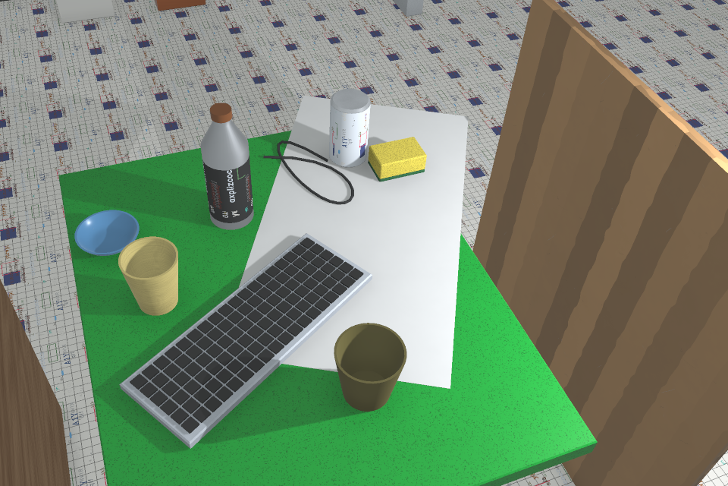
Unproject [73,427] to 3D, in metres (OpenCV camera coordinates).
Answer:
(-0.651, 0.411, 1.633)

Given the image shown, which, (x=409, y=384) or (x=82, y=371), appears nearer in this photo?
(x=409, y=384)

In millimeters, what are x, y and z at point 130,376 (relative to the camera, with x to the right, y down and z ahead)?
(-299, 171, 936)

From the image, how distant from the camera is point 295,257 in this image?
1.09 metres

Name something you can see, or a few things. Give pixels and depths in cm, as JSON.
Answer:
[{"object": "bowl", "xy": [106, 232], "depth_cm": 111.9}]

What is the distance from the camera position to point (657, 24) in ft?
9.89

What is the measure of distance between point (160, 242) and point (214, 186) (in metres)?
0.13

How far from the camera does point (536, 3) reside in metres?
1.32

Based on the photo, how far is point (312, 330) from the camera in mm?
1004

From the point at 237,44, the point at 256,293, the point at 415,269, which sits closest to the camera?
the point at 256,293

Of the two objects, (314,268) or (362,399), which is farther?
(314,268)

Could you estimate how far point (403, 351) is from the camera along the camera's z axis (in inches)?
35.41

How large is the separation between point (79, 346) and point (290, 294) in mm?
965

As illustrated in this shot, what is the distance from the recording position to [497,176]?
5.291 ft

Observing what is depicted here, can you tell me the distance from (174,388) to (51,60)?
2.07 metres

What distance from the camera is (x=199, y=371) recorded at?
0.94 meters

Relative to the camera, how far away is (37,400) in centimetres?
140.2

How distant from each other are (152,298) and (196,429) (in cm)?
19.7
